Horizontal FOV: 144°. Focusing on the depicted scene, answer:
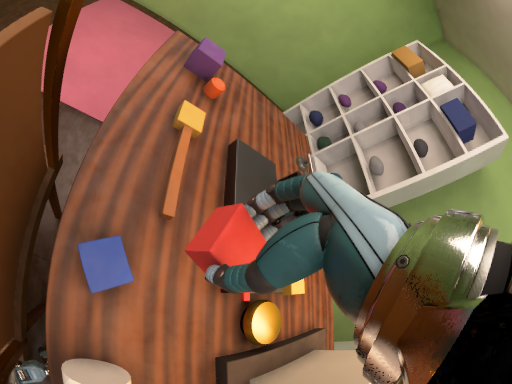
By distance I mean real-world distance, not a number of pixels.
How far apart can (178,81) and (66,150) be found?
812mm

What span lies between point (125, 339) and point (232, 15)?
2536 mm

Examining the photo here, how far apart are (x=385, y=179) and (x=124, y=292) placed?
1.698 metres

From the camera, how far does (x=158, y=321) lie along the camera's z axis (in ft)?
0.624

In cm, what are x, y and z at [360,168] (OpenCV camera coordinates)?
(89.4, -20.1, 157.9)

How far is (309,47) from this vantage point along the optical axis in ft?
6.422

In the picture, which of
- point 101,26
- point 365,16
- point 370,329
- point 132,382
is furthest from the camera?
point 365,16

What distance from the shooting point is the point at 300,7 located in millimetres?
1510

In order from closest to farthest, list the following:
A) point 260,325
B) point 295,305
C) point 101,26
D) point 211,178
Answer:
point 260,325
point 211,178
point 295,305
point 101,26

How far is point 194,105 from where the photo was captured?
0.371 metres

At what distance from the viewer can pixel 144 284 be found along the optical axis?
0.651ft

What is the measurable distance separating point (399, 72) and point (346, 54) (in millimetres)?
856

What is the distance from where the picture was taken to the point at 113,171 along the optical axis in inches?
8.45

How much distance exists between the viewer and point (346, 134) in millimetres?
1787

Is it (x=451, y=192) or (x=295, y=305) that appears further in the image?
(x=451, y=192)

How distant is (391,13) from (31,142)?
3019 mm

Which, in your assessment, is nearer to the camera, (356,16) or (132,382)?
(132,382)

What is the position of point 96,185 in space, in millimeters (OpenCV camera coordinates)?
(-191, -8, 192)

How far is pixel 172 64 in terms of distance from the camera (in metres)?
0.358

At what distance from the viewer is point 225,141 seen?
0.406 meters

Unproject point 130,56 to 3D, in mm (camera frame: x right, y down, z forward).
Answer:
(-933, -1008, 1075)

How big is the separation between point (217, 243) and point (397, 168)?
167.7 centimetres
